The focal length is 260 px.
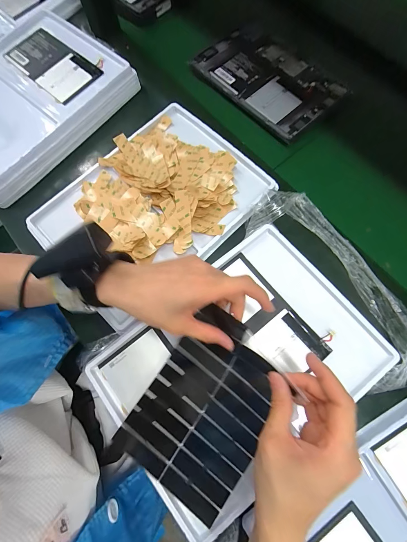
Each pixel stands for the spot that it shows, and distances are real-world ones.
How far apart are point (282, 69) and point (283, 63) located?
0.041 feet

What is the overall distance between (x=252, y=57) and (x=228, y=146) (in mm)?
214

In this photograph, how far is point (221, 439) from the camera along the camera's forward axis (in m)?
0.298

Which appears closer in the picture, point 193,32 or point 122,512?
point 122,512

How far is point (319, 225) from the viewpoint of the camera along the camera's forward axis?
0.385 meters

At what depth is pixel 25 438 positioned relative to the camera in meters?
0.218

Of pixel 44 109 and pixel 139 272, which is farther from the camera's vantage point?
pixel 44 109

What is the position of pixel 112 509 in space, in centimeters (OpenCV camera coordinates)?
(-9.7, 25.6, 27.6)

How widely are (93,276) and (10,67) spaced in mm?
503

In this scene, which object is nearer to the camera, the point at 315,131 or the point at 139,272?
the point at 139,272

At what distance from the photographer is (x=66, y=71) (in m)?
0.451

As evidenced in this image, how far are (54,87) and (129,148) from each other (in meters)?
0.174

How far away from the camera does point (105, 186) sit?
16.26 inches

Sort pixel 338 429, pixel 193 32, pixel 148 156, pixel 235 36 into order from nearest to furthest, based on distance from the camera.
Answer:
pixel 338 429
pixel 148 156
pixel 235 36
pixel 193 32

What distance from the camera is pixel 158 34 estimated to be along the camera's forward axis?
59.4 cm

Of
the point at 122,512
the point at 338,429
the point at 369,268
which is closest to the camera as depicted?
the point at 338,429

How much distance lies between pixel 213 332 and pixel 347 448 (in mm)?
143

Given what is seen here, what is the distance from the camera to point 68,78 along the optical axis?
437mm

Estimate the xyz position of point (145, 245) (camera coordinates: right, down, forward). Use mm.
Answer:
(-84, -38, 377)

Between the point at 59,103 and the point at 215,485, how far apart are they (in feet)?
1.965

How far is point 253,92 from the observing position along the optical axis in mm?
459

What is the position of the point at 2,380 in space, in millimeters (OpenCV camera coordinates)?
(-172, 94, 221)

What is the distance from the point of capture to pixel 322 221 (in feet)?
1.257
